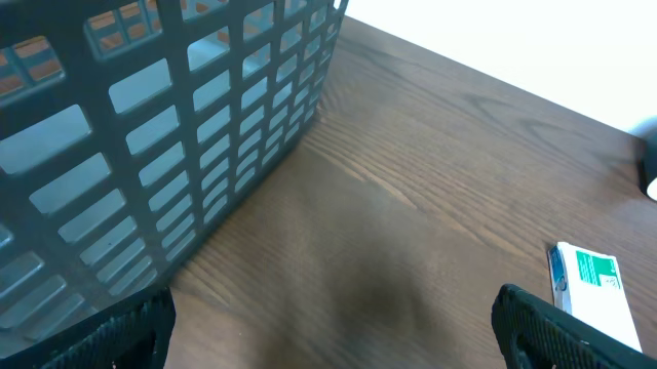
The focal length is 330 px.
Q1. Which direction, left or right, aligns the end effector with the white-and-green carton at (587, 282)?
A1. right

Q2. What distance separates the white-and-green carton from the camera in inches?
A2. approx. 11.7 in

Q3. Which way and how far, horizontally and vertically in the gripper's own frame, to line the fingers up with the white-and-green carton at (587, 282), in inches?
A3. 9.1 in right; 5.4 in down

